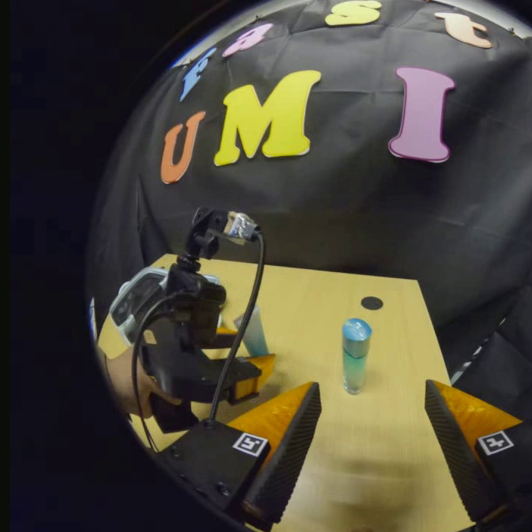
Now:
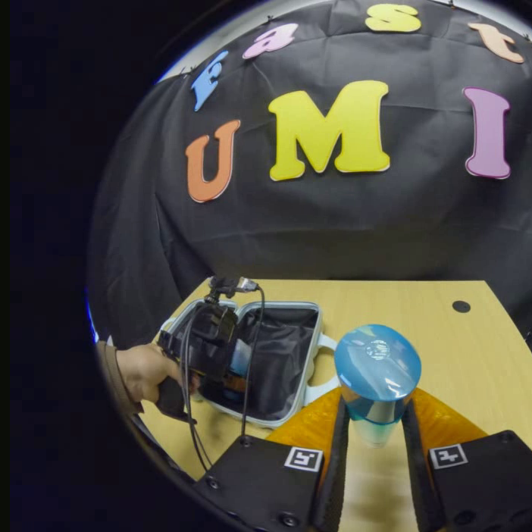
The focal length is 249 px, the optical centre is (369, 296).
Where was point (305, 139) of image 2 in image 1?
[243, 127]
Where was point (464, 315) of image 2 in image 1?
[373, 313]
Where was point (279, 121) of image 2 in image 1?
[228, 112]
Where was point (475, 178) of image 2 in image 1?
[400, 160]
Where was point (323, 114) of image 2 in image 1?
[261, 103]
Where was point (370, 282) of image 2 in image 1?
[290, 269]
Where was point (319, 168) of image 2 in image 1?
[250, 154]
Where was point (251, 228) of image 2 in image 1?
[193, 210]
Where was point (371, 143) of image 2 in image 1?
[295, 128]
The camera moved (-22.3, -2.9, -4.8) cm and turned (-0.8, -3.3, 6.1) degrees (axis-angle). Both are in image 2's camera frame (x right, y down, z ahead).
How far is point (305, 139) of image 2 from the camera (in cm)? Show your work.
In image 1: (243, 127)
Lens distortion: too large to triangulate
Depth by eye ≈ 57.4 cm
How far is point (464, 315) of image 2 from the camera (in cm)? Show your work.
In image 1: (373, 313)
Lens distortion: too large to triangulate
Depth by eye ≈ 66.1 cm
